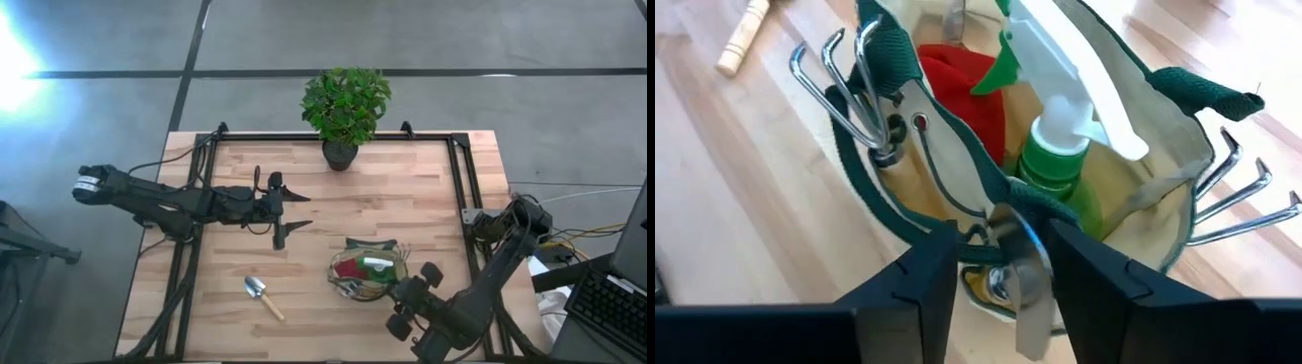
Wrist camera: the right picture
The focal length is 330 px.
Is the gripper lined up with the green spray bottle @ x=1061, y=152 to within 2 inches? Write 1 for yes and 0 for no. -> 1
How far ahead along the tool axis is the green spray bottle @ x=1061, y=152 from the TCP, in inches? -> 1.9
Straight-line distance, gripper fingertips to the silver blade @ x=1020, y=293, in inches? -> 0.8
